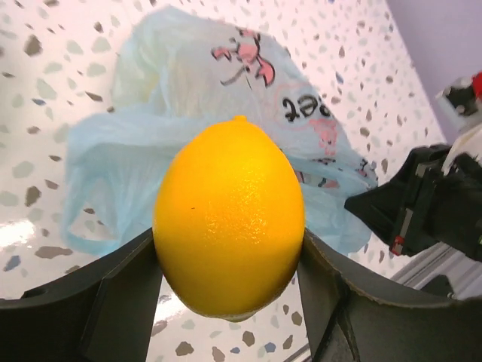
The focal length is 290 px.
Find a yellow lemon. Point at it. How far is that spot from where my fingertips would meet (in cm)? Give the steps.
Where the fingertips would meet: pixel (229, 232), depth ≈ 14.8 cm
Yellow lemon: pixel (230, 216), depth ≈ 10.8 cm
Forward = object depth - fingertip depth = 10.8 - 14.8 = -4.0 cm
Right of the fingertips ≈ 0.2 cm
Down from the fingertips ≈ -1.2 cm
Straight-line distance = √(forward² + right² + down²) = √((-4.0)² + 0.2² + (-1.2)²) = 4.2 cm
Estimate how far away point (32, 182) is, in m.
0.293
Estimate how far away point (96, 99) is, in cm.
33.1
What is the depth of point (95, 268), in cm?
9.0
